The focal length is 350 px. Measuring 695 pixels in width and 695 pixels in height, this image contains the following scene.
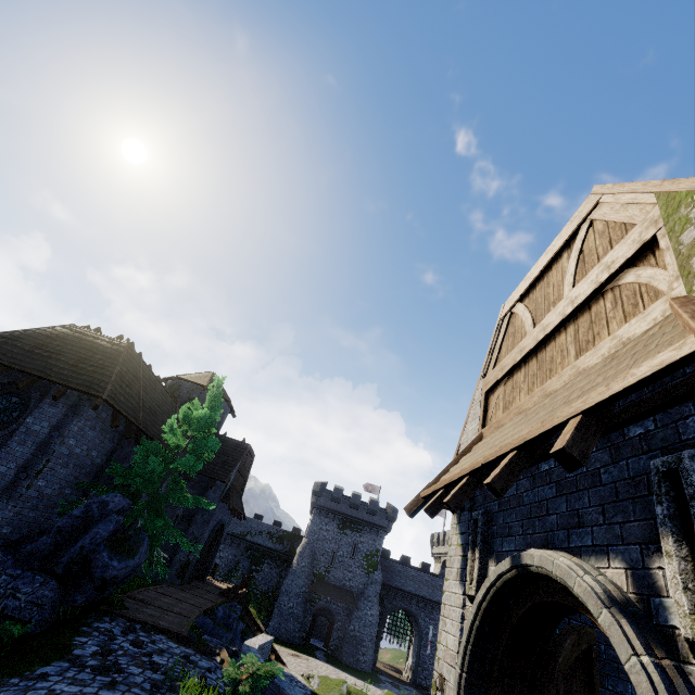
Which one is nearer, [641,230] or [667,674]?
[667,674]

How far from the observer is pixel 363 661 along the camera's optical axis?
3806 cm

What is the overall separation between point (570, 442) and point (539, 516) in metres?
2.33

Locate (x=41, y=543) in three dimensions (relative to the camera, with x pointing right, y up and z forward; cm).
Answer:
(-948, -608, 1078)

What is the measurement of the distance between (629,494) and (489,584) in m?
2.30

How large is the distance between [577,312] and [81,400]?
1589cm

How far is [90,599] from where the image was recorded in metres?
10.7

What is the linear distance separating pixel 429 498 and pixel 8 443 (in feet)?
46.8

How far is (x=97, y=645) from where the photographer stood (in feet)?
29.5

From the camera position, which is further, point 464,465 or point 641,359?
point 464,465

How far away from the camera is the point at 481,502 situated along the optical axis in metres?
6.04

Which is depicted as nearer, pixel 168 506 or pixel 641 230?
pixel 641 230

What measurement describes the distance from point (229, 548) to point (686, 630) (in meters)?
52.8

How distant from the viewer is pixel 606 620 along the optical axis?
106 inches

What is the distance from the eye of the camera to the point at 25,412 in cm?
1294

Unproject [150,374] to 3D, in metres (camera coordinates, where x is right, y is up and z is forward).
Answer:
(-10.57, -1.43, 18.64)

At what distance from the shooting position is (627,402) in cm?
353

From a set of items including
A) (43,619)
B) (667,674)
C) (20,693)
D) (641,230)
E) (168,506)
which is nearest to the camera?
(667,674)

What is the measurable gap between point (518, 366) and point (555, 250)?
2.14 meters

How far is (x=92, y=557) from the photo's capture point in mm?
10641

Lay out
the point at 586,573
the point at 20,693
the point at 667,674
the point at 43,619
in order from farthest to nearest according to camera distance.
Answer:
the point at 43,619 → the point at 20,693 → the point at 586,573 → the point at 667,674

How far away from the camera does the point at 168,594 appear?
659 inches

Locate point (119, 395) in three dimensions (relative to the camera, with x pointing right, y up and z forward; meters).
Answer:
(-9.36, -1.99, 14.30)
